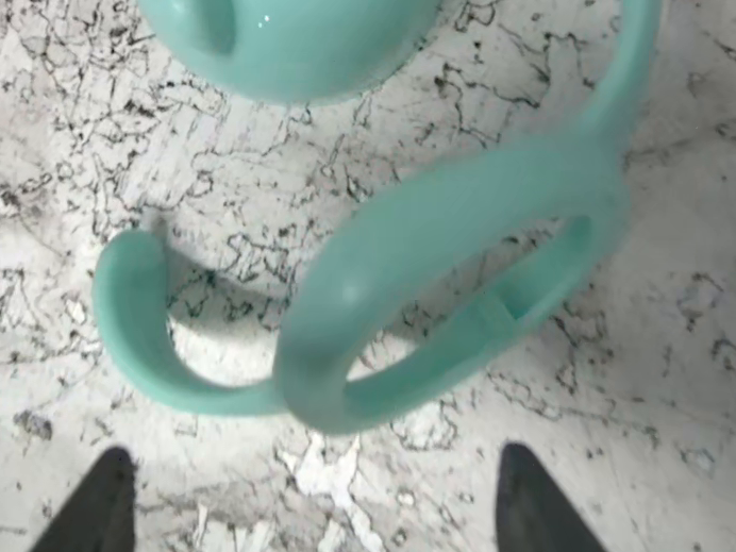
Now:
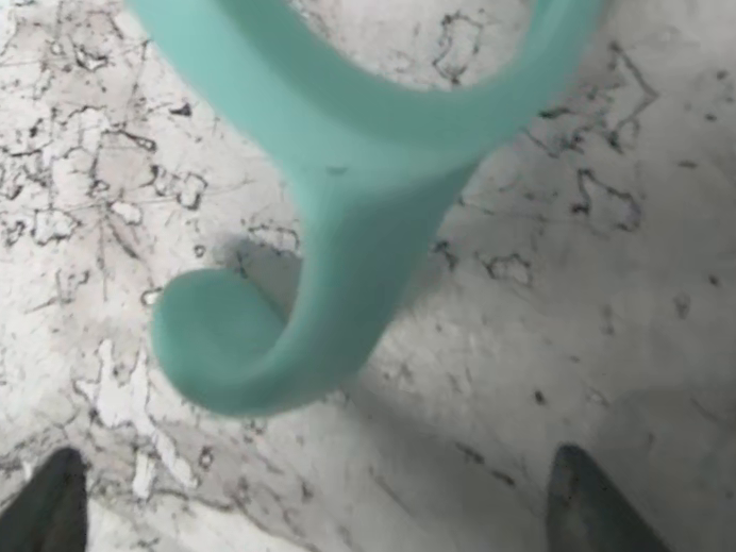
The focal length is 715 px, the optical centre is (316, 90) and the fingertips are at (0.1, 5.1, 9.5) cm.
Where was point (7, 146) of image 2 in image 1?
[250, 235]
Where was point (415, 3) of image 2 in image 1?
[675, 254]
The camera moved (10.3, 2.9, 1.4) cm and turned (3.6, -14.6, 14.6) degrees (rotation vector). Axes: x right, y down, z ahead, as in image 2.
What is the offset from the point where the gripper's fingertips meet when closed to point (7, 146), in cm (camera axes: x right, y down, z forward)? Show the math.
In image 1: (250, 235)
Lens distortion: small
Without the rotation = (250, 235) rotated by (-3.6, 14.6, -14.6) degrees = (478, 274)
Shift in x = 478 - 7 = 471 px
Pixels from centre = 478 - 316 = 162 px
Depth = (focal length * move right - pixels from centre * move ahead) / shift = (715 * 10.3 - 162 * 1.4) / 471 = (7364.5 - 226.8) / 471 = 7137.7 / 471 = 15.2 cm
Right of the camera = (x - centre x) * depth / focal length = (7 - 316) * 15.2 / 715 = -6.6 cm
Down from the camera = (y - centre y) * depth / focal length = (146 - 90) * 15.2 / 715 = 1.2 cm
Offset = (right, down, depth) - fingertips = (-6.6, 1.2, 15.2) - (0.1, 5.1, 9.5) = (-6.7, -3.9, 5.7) cm
Is that point where the fingertips would close? no
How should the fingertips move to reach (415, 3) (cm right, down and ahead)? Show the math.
In image 1: (675, 254)
Lens distortion: small
Without the rotation = (675, 254) rotated by (-3.6, 14.6, -14.6) degrees = (995, 196)
Shift in x = 995 - 415 = 580 px
Pixels from centre = 995 - 316 = 679 px
Depth = (focal length * move right - pixels from centre * move ahead) / shift = (715 * 10.3 - 679 * 1.4) / 580 = (7364.5 - 950.6) / 580 = 6413.9 / 580 = 11.1 cm
Right of the camera = (x - centre x) * depth / focal length = (415 - 316) * 11.1 / 715 = 1.5 cm
Down from the camera = (y - centre y) * depth / focal length = (3 - 90) * 11.1 / 715 = -1.4 cm
Offset = (right, down, depth) - fingertips = (1.5, -1.4, 11.1) - (0.1, 5.1, 9.5) = (1.4, -6.5, 1.6) cm
Is that point where the fingertips would close? no
